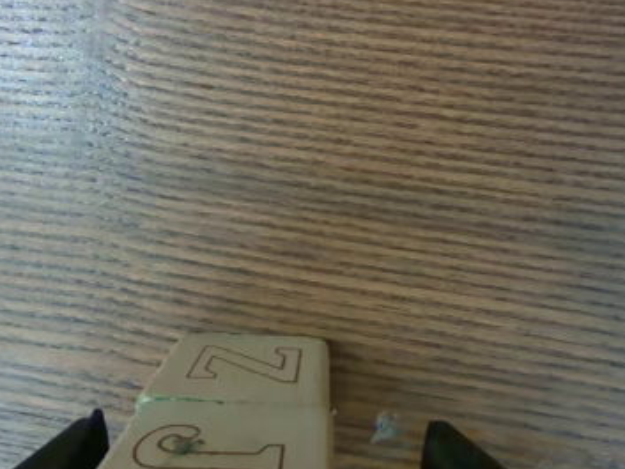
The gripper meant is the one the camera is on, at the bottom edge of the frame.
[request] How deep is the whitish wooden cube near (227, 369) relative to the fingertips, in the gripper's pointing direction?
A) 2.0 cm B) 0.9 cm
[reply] B) 0.9 cm
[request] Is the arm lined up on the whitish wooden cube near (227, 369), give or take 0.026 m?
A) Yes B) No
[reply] A) Yes
